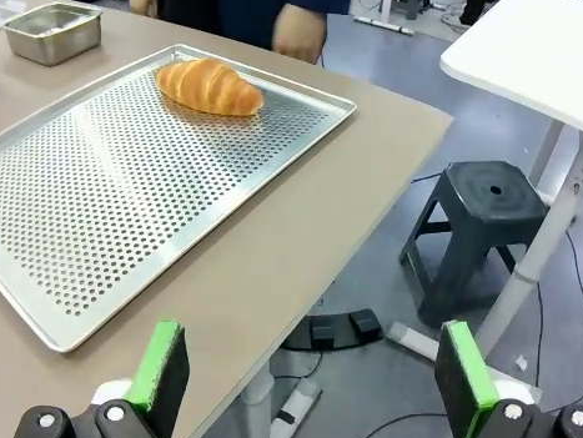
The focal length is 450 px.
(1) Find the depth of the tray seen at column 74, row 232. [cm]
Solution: 35.8 cm
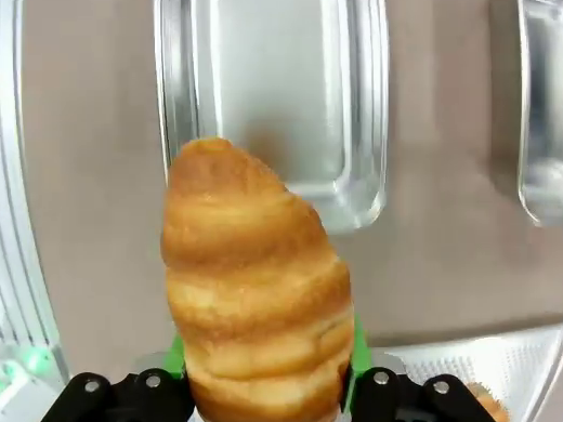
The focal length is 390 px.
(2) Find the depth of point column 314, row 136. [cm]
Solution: 26.7 cm
